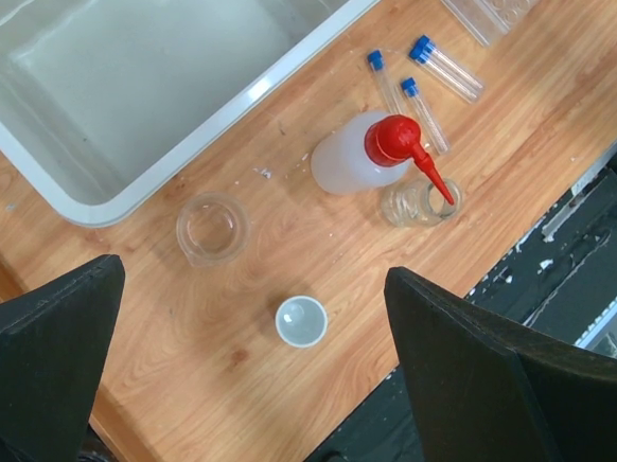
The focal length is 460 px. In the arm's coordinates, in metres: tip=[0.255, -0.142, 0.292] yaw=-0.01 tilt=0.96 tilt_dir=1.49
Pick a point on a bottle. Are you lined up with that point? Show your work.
Bottle: pixel (359, 159)
Where the gripper would land if lowered vertically: (222, 257)
Gap right in the picture: about 0.094 m
Gap up in the picture: about 0.075 m
Picture right, in the arm's axes = (cos(yaw), sin(yaw)) = (cos(-0.01), sin(-0.01)) = (1.000, -0.010)
Picture up, in the arm's axes = (-sin(yaw), cos(yaw)) = (0.010, 1.000)
Move = gap right * picture right + gap up * picture up = 0.094 * (1.000, -0.010) + 0.075 * (0.010, 1.000) = (0.095, 0.074) m
New position = tip + move = (0.255, -0.142) + (0.095, 0.074) = (0.350, -0.068) m
Distance to move = sqrt(0.095^2 + 0.074^2) = 0.120 m
Lined up (within 0.02 m)? 0.120 >= 0.02, so no
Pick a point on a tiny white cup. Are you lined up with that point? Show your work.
Tiny white cup: pixel (300, 319)
Where the gripper would land if lowered vertically: (222, 257)
Gap right in the picture: about 0.071 m
Gap up in the picture: about -0.053 m
Picture right, in the arm's axes = (cos(yaw), sin(yaw)) = (cos(-0.01), sin(-0.01)) = (1.000, -0.010)
Picture up, in the arm's axes = (-sin(yaw), cos(yaw)) = (0.010, 1.000)
Move = gap right * picture right + gap up * picture up = 0.071 * (1.000, -0.010) + (-0.053) * (0.010, 1.000) = (0.070, -0.054) m
New position = tip + move = (0.255, -0.142) + (0.070, -0.054) = (0.325, -0.196) m
Distance to move = sqrt(0.070^2 + (-0.054)^2) = 0.088 m
Lined up (within 0.02 m)? 0.088 >= 0.02, so no
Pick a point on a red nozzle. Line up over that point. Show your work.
Red nozzle: pixel (393, 146)
Where the gripper would land if lowered vertically: (222, 257)
Gap right in the picture: about 0.106 m
Gap up in the picture: about 0.077 m
Picture right, in the arm's axes = (cos(yaw), sin(yaw)) = (cos(-0.01), sin(-0.01)) = (1.000, -0.010)
Picture up, in the arm's axes = (-sin(yaw), cos(yaw)) = (0.010, 1.000)
Move = gap right * picture right + gap up * picture up = 0.106 * (1.000, -0.010) + 0.077 * (0.010, 1.000) = (0.107, 0.076) m
New position = tip + move = (0.255, -0.142) + (0.107, 0.076) = (0.362, -0.066) m
Distance to move = sqrt(0.107^2 + 0.076^2) = 0.131 m
Lined up before the move (within 0.02 m)? 0.131 >= 0.02, so no
